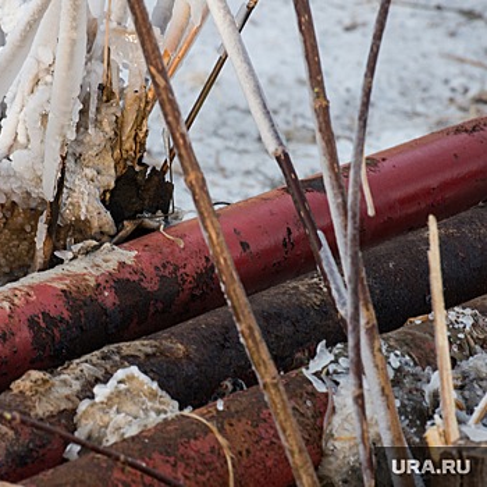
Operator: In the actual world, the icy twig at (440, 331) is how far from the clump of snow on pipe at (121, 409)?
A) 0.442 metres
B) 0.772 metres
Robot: A
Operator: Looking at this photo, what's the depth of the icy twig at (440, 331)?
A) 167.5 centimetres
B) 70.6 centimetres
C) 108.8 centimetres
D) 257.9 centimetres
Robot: A
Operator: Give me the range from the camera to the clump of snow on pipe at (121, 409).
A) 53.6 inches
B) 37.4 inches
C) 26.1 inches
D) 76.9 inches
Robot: D
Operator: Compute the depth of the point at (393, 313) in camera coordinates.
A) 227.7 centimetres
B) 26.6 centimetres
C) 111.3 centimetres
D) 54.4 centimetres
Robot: A
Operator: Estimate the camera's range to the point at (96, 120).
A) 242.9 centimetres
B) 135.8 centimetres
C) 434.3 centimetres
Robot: A
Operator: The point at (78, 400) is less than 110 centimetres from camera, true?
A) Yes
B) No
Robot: B
